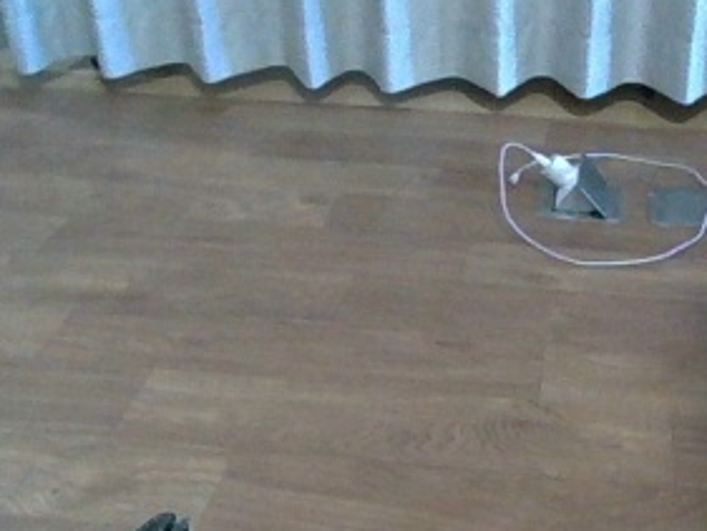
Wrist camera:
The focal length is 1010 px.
> What is the depth value of the surface at [378, 69] in m?
The estimated depth of the surface at [378, 69] from the camera is 1.84 m.
> If I drew a straight line from the surface at [278, 33] to the surface at [481, 408], how long would it be in m?
From the surface at [278, 33] to the surface at [481, 408] it is 1.03 m.
> Between the surface at [572, 144] and the surface at [481, 408], which is nearer the lens?
Of the surface at [481, 408] and the surface at [572, 144], the camera is closer to the surface at [481, 408].
> What's the camera's distance to the surface at [278, 33] in m?
The distance between the lens and the surface at [278, 33] is 1.86 m.
> Does the surface at [396, 451] fall at a range of less than 0.6 m from the camera? True or false?
false
> Between the surface at [388, 142] and the surface at [396, 451], what's the distance in m?
Measured in 3D, the distance from the surface at [388, 142] to the surface at [396, 451] is 0.83 m.
